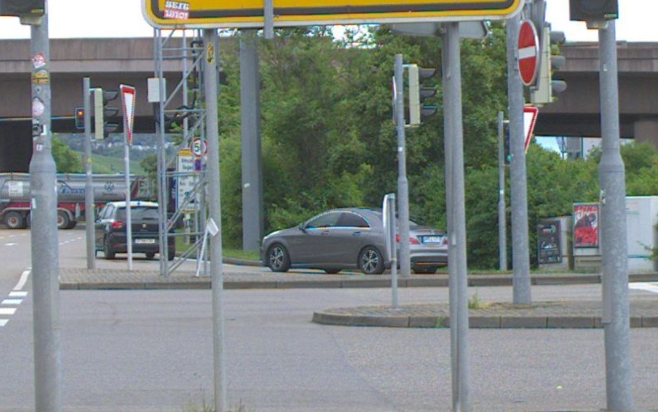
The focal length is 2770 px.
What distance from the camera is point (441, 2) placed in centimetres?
1640

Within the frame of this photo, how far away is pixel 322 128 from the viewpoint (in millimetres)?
71495

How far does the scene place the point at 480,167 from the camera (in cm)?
6327

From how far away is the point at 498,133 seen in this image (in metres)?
63.4

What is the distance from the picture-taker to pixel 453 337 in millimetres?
27594

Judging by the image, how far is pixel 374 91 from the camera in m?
66.3

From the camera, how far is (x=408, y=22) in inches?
643

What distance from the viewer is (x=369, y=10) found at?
16365 millimetres
